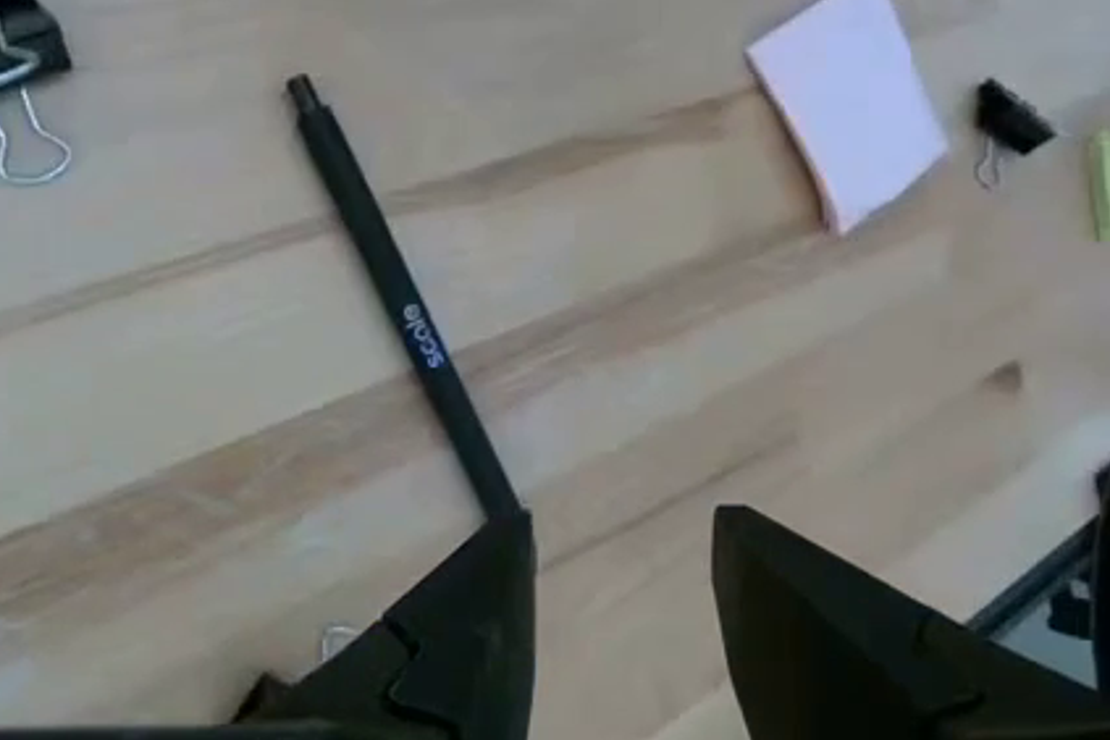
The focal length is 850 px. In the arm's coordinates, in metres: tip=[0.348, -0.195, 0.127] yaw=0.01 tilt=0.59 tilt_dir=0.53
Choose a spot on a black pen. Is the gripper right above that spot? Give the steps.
Black pen: pixel (318, 129)
Spot straight below the gripper: (323, 430)
Error right in the picture ≈ 0.000 m
Error up in the picture ≈ 0.079 m
Picture right, in the arm's axes = (cos(yaw), sin(yaw)) = (cos(0.01), sin(0.01)) = (1.000, 0.010)
Picture up, in the arm's axes = (-sin(yaw), cos(yaw)) = (-0.010, 1.000)
Move = error right × picture right + error up × picture up = 0.000 × (1.000, 0.010) + 0.079 × (-0.010, 1.000) = (-0.001, 0.079) m
Goal = tip + move = (0.348, -0.195) + (-0.001, 0.079) = (0.347, -0.116) m
Distance to move = √((-0.001)² + 0.079²) = 0.079 m
Lined up (within 0.02 m)? 0.079 ≥ 0.02, so no
